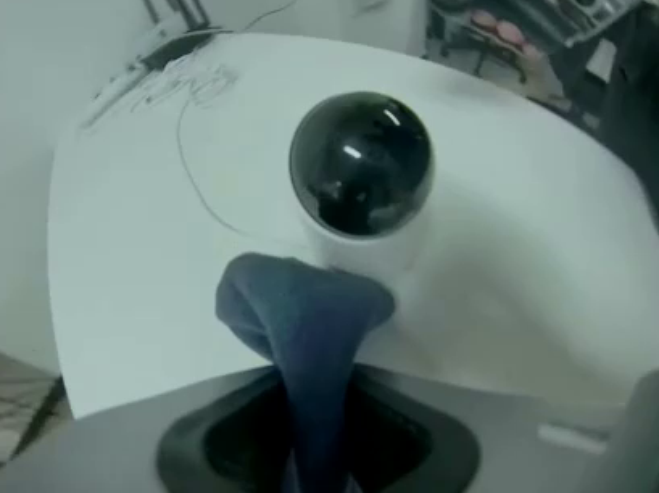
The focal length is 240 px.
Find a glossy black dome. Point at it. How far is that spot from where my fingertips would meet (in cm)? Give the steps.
Where the fingertips would meet: pixel (315, 357), depth ≈ 11.0 cm
Glossy black dome: pixel (361, 163), depth ≈ 8.2 cm
Forward = object depth − fingertip depth = 8.2 − 11.0 = -2.8 cm
Right of the fingertips ≈ 1.4 cm
Down from the fingertips ≈ -8.2 cm
Distance = √(forward² + right² + down²) = √((-2.8)² + 1.4² + (-8.2)²) = 8.8 cm
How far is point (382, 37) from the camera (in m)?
0.95
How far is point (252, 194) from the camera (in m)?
0.23
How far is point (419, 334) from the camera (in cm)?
14.6
